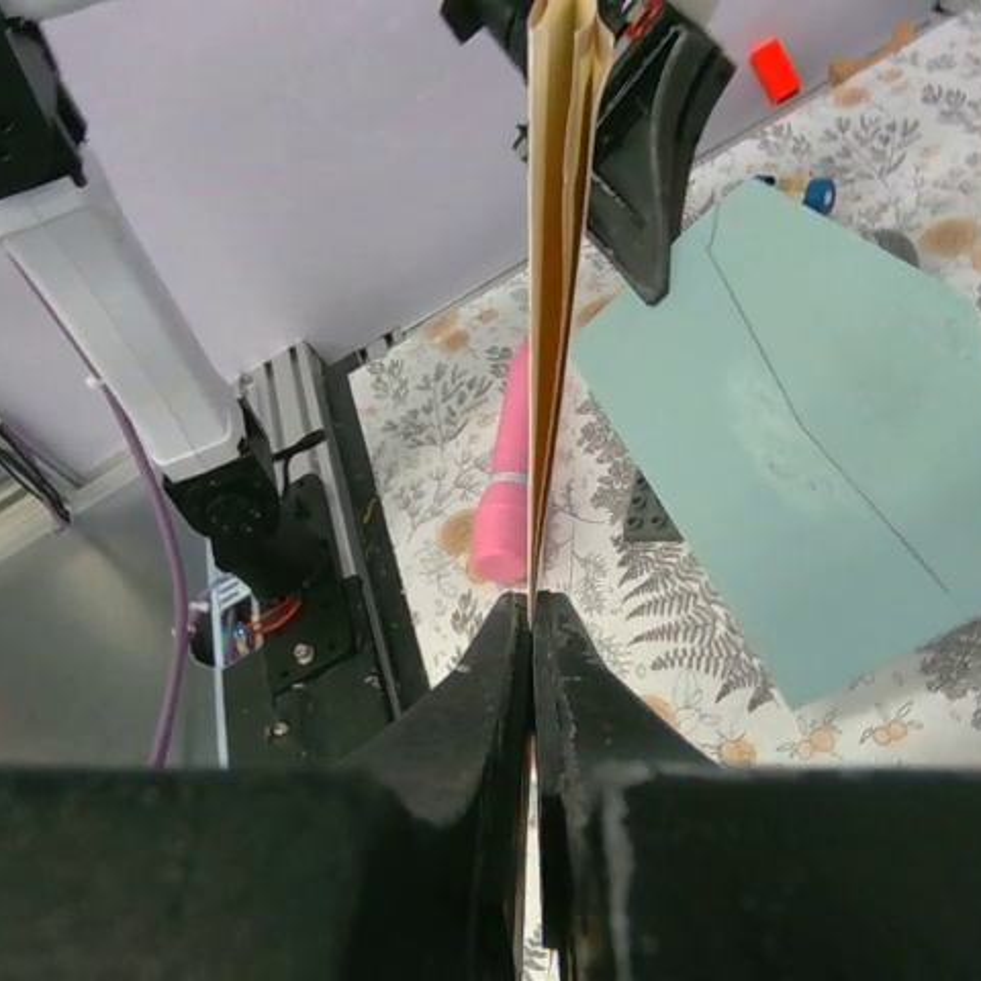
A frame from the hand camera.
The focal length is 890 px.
The scene depth at the envelope is 40.0cm.
Edge to edge, the envelope spans 15.8cm.
